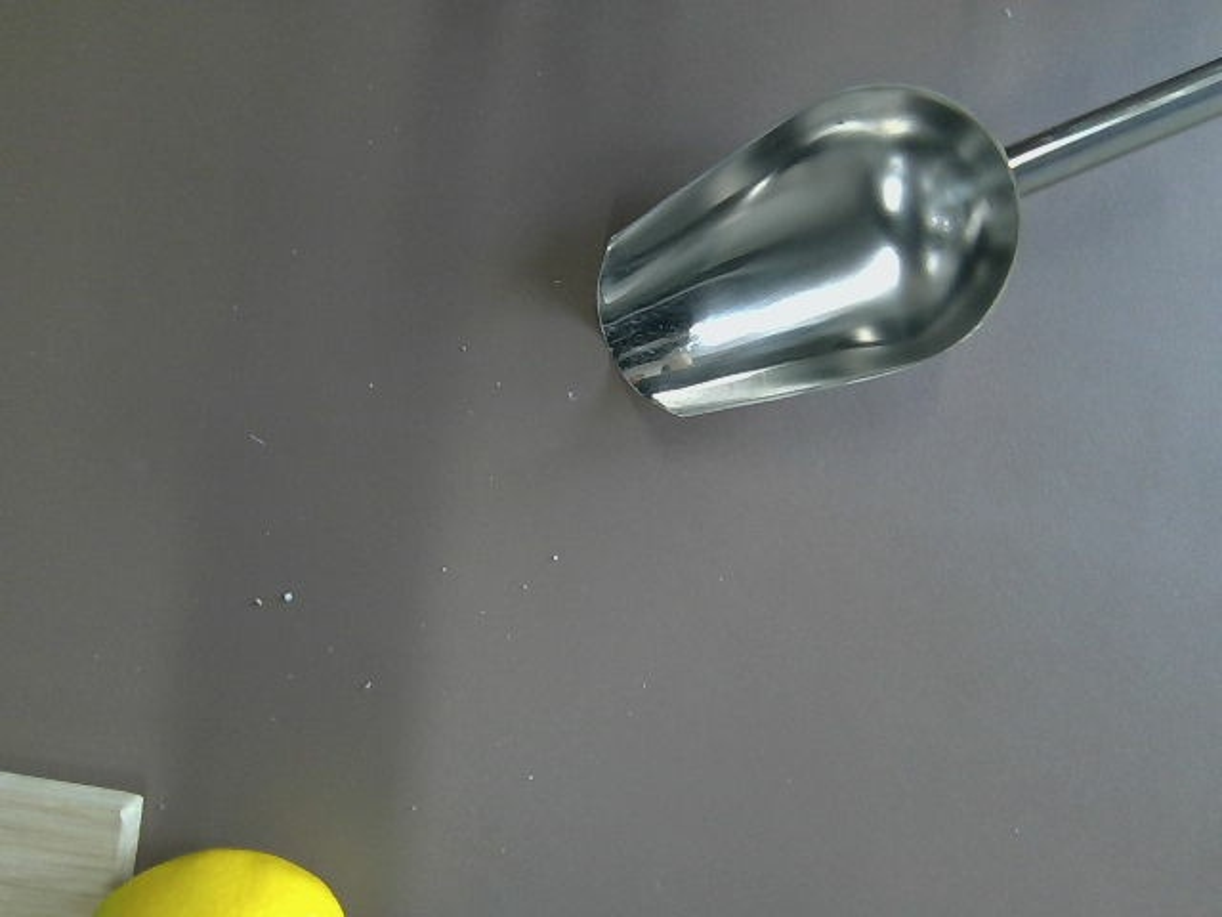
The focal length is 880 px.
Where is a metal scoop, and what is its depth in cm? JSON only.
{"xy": [812, 258], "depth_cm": 31.5}
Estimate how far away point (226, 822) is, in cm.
34.0
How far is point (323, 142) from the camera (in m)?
0.33
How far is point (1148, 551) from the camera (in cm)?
35.7
